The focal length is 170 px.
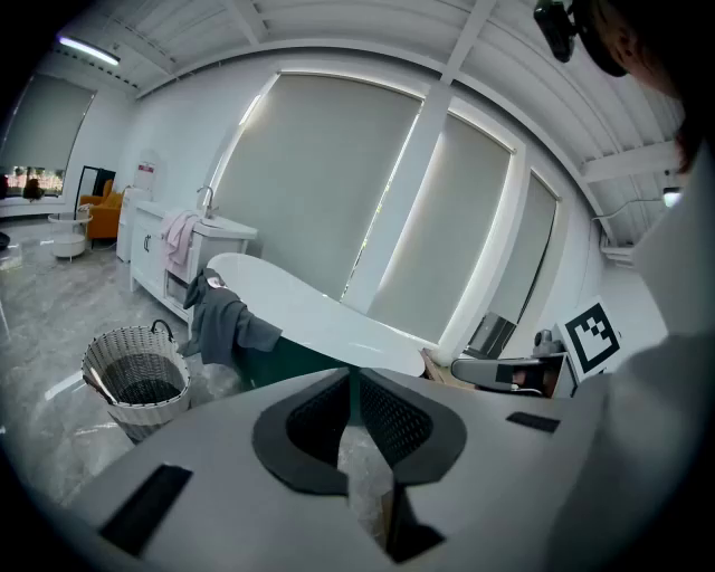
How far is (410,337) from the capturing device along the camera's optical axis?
1.39 m

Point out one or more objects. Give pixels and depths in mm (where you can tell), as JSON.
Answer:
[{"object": "basket", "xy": [136, 380]}, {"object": "cloth", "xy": [220, 315], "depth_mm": 481}]

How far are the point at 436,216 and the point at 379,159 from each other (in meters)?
0.65

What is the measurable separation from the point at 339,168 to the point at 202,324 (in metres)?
1.37

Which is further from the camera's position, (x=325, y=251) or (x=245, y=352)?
(x=325, y=251)

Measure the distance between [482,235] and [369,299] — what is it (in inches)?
44.59

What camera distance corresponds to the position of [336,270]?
1.36m

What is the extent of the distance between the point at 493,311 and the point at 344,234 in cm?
153.6

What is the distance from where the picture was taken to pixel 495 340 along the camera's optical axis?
1.39m

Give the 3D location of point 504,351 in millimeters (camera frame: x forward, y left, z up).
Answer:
(1395, -1620, -698)

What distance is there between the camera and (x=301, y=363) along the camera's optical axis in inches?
22.97

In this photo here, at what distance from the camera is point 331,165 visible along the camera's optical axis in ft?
3.90

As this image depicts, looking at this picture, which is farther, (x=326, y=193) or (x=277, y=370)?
(x=326, y=193)

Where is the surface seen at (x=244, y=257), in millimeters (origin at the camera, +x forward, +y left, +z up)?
(932, 678, 180)

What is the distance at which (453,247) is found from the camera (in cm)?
125.4

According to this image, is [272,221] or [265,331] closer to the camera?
[265,331]

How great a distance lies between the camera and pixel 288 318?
1.07 metres

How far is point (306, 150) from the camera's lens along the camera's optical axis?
1.17 meters
